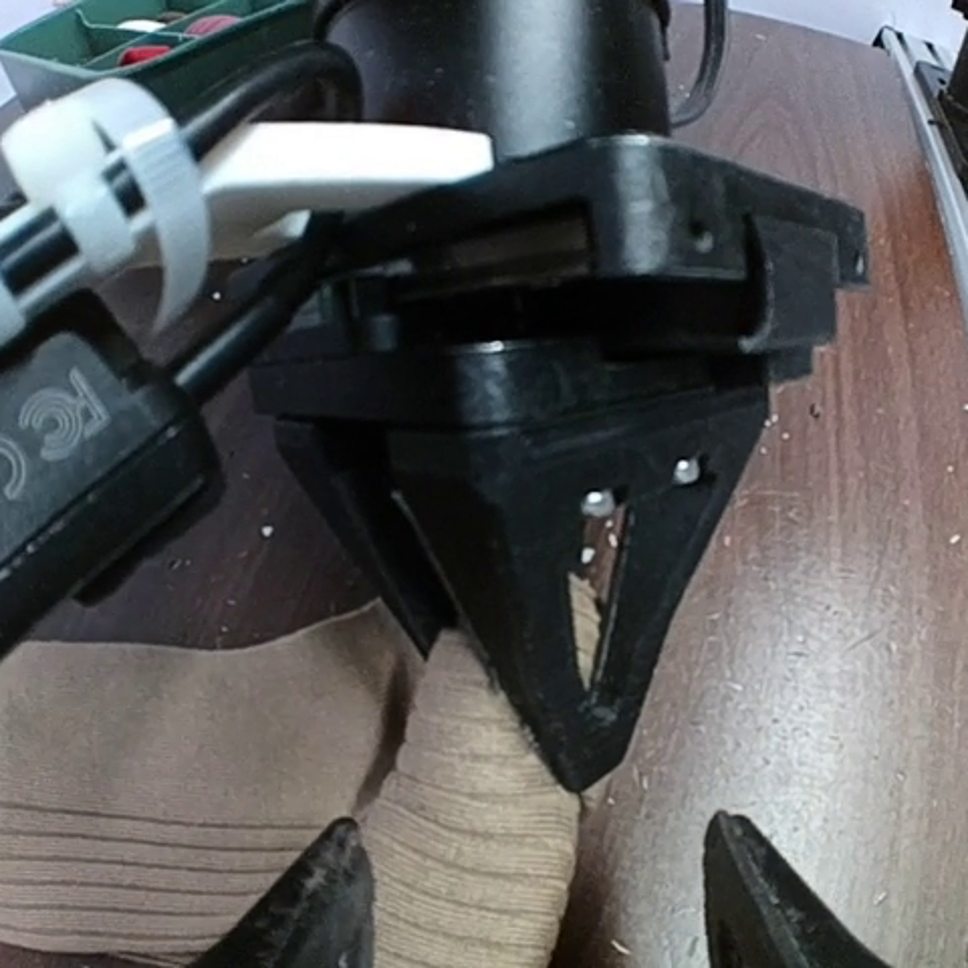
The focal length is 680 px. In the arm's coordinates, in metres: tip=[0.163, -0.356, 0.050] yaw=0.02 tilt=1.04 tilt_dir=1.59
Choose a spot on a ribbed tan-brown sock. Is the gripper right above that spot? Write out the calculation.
Ribbed tan-brown sock: pixel (111, 797)
Where the gripper would land: (537, 856)
Offset right in the image ~ -0.101 m
Offset up in the image ~ 0.006 m
Image right, in the arm's axes = (cos(yaw), sin(yaw)) = (cos(0.02), sin(0.02)) = (1.000, 0.020)
Image up, in the arm's axes = (-sin(yaw), cos(yaw)) = (-0.020, 1.000)
Move = offset right * image right + offset up * image up = -0.101 * (1.000, 0.020) + 0.006 * (-0.020, 1.000) = (-0.101, 0.004) m
Goal = tip + move = (0.163, -0.356) + (-0.101, 0.004) = (0.062, -0.352) m
Length of the move = sqrt((-0.101)**2 + 0.004**2) = 0.101 m
Lined up (within 0.02 m)? 0.101 >= 0.02, so no
